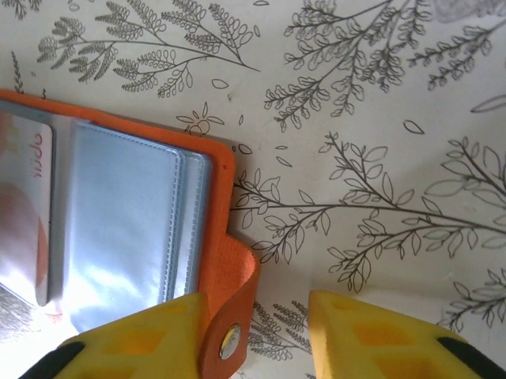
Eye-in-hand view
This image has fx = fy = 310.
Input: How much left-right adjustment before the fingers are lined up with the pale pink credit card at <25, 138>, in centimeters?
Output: left by 9.9
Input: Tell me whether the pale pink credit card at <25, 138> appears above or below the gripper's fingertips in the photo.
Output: Above.
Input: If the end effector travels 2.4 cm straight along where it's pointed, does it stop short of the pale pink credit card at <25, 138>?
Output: Yes.
